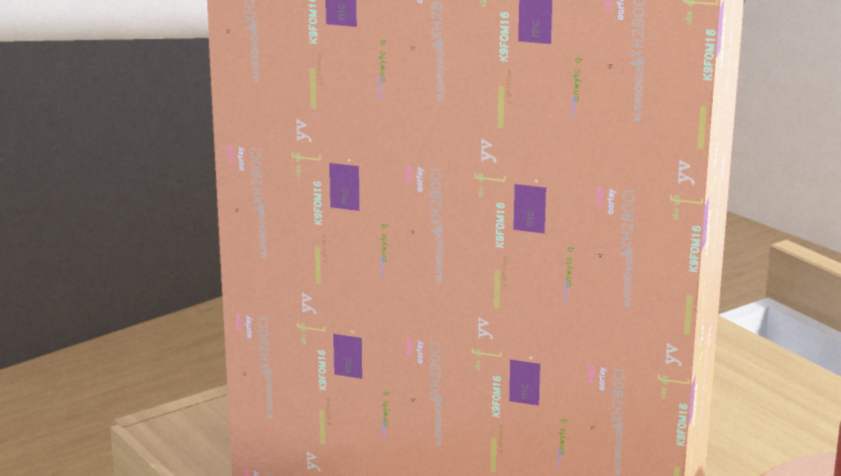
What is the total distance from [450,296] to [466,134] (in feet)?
0.190

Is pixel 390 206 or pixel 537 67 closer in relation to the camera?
pixel 537 67

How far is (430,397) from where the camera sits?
0.558 metres

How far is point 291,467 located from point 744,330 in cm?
23.7

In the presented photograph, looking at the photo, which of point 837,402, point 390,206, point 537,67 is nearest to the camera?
point 537,67

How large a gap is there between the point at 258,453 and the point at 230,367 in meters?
0.035

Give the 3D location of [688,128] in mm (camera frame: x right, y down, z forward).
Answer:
(82, -33, 494)

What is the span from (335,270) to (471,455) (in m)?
0.080

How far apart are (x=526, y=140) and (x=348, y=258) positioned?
0.254ft

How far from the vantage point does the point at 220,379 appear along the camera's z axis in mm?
3627

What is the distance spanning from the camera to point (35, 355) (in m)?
3.717

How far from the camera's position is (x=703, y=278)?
52.2 centimetres

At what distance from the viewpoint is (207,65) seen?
3.783m

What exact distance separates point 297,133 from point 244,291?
6.4cm

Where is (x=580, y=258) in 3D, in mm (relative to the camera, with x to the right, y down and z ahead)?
(51, 7, 521)

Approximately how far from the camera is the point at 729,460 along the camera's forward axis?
62.1cm

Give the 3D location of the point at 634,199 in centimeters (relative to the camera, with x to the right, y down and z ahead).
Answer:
(6.7, -1.2, 50.8)

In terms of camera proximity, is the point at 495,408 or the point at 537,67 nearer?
the point at 537,67

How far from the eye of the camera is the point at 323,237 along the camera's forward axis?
547 millimetres

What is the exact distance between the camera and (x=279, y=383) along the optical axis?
57.5cm

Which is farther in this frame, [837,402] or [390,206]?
[837,402]

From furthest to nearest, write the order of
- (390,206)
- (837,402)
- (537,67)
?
1. (837,402)
2. (390,206)
3. (537,67)

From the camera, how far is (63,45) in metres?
3.520
